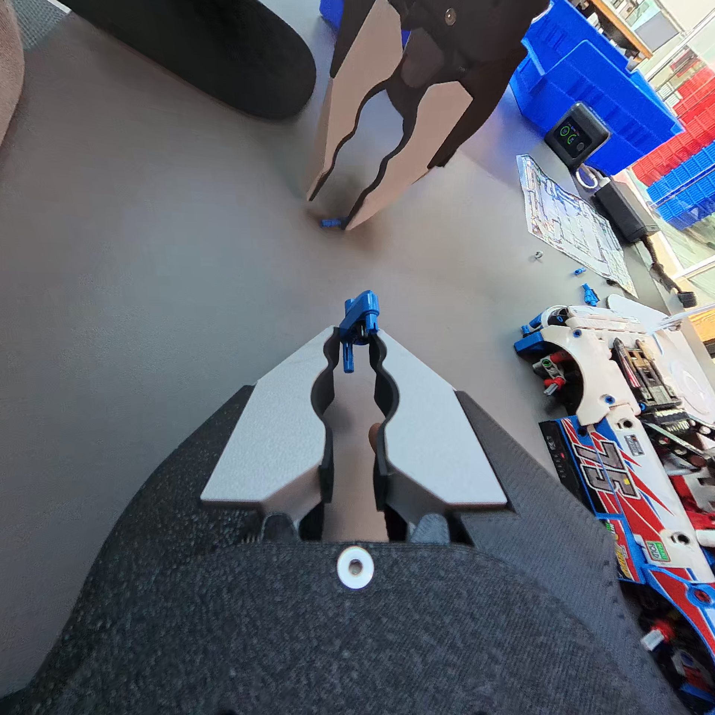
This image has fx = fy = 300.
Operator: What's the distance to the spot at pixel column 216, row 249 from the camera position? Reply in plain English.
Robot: Approximately 16.7 cm.
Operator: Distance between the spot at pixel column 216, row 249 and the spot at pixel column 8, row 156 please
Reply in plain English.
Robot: roughly 9.4 cm
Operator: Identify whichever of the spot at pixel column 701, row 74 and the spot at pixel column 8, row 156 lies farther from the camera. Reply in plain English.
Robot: Looks like the spot at pixel column 701, row 74.
